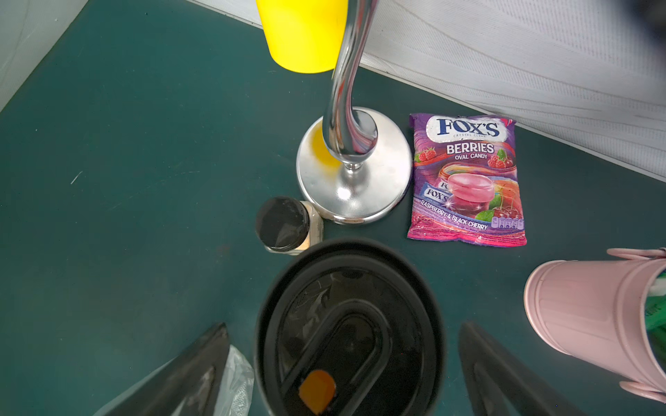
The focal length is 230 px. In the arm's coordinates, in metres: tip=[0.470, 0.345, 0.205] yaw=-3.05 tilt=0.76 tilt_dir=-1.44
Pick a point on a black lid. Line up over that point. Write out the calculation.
Black lid: at (283, 218)
Going straight down, the gripper lands at: (340, 333)
Gap right in the image ≈ -0.050 m
Gap up in the image ≈ 0.066 m
Image right, in the arm's axes = (cos(yaw), sin(yaw)) = (cos(-3.05), sin(-3.05)) = (-0.996, -0.091)
Image up, in the arm's axes = (-sin(yaw), cos(yaw)) = (0.091, -0.996)
Move = gap right × image right + gap up × image up = -0.050 × (-0.996, -0.091) + 0.066 × (0.091, -0.996) = (0.056, -0.061) m
Goal = tip + move = (0.470, 0.345) + (0.056, -0.061) = (0.526, 0.284) m
Distance to move = √(0.056² + (-0.061)²) = 0.083 m
Lined up already (within 0.02 m)? 0.083 ≥ 0.02, so no
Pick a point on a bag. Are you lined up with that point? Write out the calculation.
Bag: at (468, 207)
Going straight down, the gripper lands at: (340, 333)
Gap right in the image ≈ 0.141 m
Gap up in the image ≈ 0.096 m
Image right, in the arm's axes = (cos(yaw), sin(yaw)) = (cos(-3.05), sin(-3.05)) = (-0.996, -0.091)
Image up, in the arm's axes = (-sin(yaw), cos(yaw)) = (0.091, -0.996)
Move = gap right × image right + gap up × image up = 0.141 × (-0.996, -0.091) + 0.096 × (0.091, -0.996) = (-0.132, -0.108) m
Goal = tip + move = (0.470, 0.345) + (-0.132, -0.108) = (0.338, 0.237) m
Distance to move = √((-0.132)² + (-0.108)²) = 0.171 m
Lined up (within 0.02 m)? 0.171 ≥ 0.02, so no
